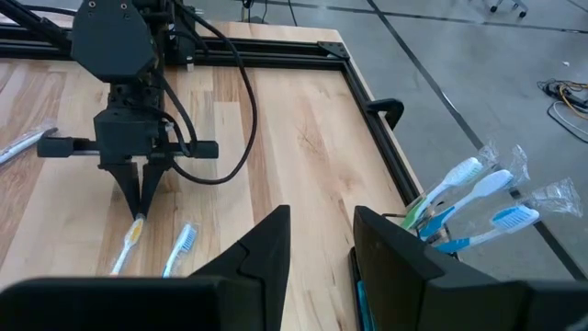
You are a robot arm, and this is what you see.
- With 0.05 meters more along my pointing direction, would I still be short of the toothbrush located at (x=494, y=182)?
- yes
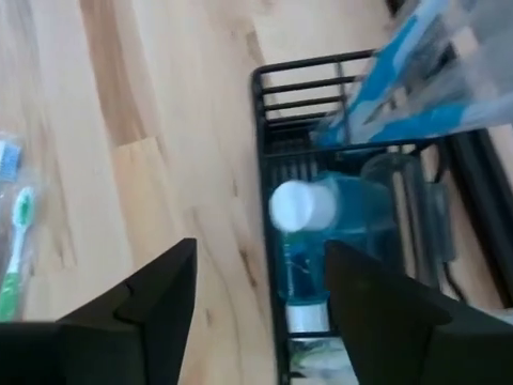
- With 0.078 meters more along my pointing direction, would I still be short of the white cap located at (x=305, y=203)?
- no
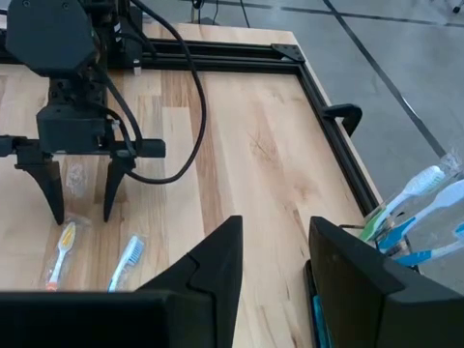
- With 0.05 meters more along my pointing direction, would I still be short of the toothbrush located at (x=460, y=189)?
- yes
